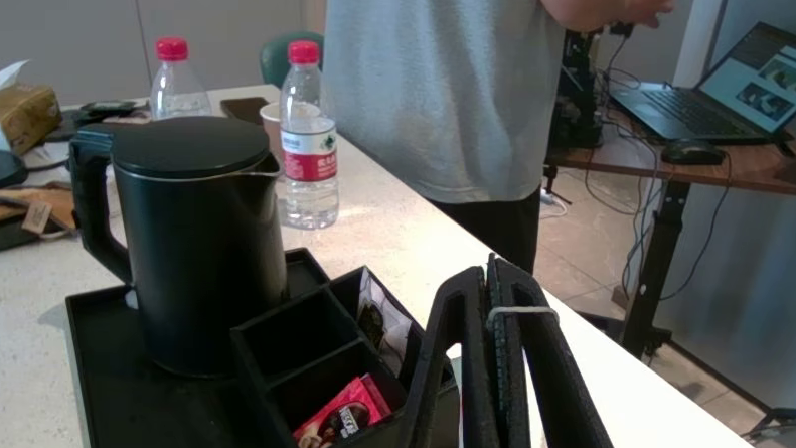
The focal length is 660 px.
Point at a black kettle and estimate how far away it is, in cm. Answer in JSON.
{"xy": [196, 168], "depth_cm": 47.7}
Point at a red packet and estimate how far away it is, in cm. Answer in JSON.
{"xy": [357, 407], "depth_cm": 46.9}
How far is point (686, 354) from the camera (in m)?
1.947
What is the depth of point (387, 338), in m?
0.500
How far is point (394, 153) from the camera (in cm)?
101.2
